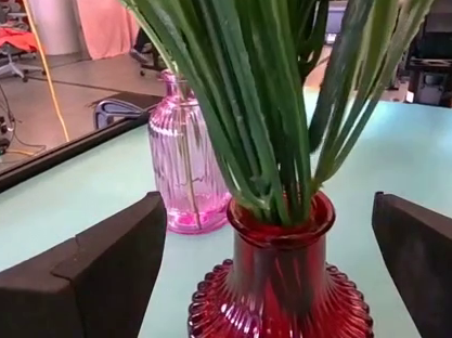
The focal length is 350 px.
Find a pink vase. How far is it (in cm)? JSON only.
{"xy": [190, 184], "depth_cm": 26.7}
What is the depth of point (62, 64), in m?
4.808
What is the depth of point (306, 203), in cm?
9.2
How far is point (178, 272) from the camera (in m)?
0.242
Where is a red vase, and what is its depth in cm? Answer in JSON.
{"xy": [272, 295], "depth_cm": 9.9}
